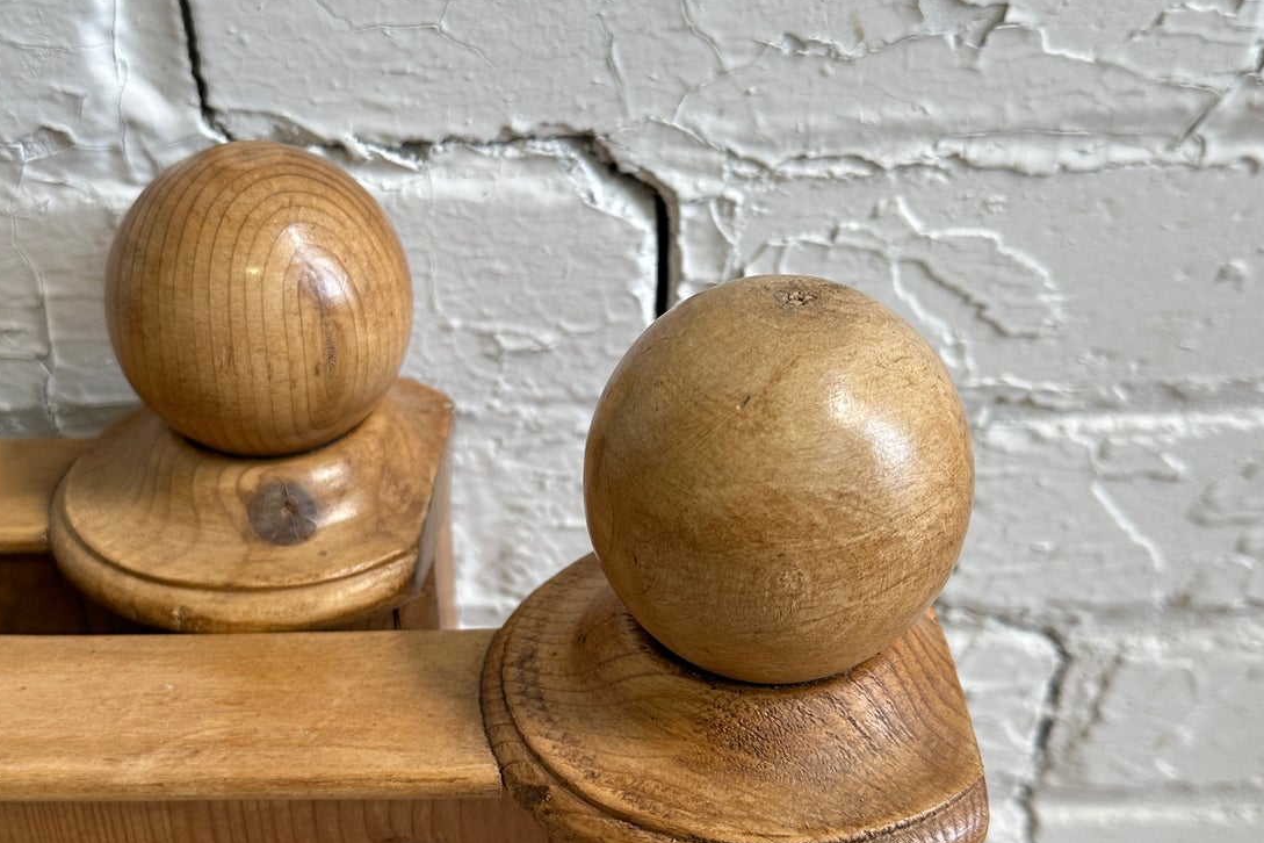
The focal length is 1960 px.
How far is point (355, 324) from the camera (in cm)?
36.7
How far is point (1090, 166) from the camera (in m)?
0.44
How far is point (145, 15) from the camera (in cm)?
41.9
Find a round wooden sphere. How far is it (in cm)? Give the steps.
Pixel: (777, 477)
Endpoints: (741, 675), (813, 281)
Size in pixels = √((813 - 741)² + (675 - 281)²) = 401 px
Physical size ≈ 6.1 cm
Depth = focal length · physical size / size in pixels = 1960 · 6.1 / 401 = 29.8 cm
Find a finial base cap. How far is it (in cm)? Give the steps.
Pixel: (730, 757)
Endpoints: (484, 699), (984, 815)
Size in pixels = √((984 - 484)² + (815 - 699)²) = 513 px
Physical size ≈ 8.3 cm
Depth = focal length · physical size / size in pixels = 1960 · 8.3 / 513 = 31.7 cm
